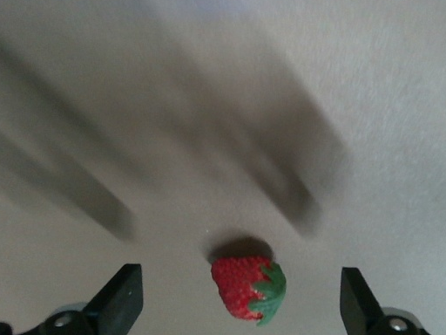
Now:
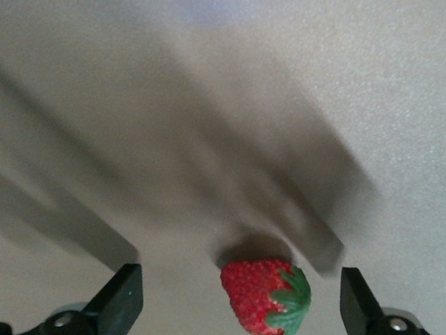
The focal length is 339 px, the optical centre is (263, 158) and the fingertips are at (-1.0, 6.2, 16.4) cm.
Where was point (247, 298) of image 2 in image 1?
[233, 288]
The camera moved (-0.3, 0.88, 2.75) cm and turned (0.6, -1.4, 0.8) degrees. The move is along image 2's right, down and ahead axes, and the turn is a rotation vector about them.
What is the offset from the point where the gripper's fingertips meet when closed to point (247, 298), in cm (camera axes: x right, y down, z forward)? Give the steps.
Same point in image 1: (233, 288)
Lens distortion: small
With the camera's turn undone = (233, 288) rotated by (-0.6, 1.4, -0.8) degrees = (243, 292)
Shift in y = 292 − 298 = -6 px, too small to triangulate
Depth ≈ 13.8 cm
Right of the camera = (x − centre x) × depth / focal length = (247 − 263) × 13.8 / 339 = -0.7 cm
Down from the camera = (y − centre y) × depth / focal length = (298 − 158) × 13.8 / 339 = 5.7 cm
Offset = (right, down, depth) − fingertips = (-0.7, 5.7, 13.8) − (-1.0, 6.2, 16.4) = (0.3, -0.5, -2.6) cm
Would closing now pinch that exact spot? maybe
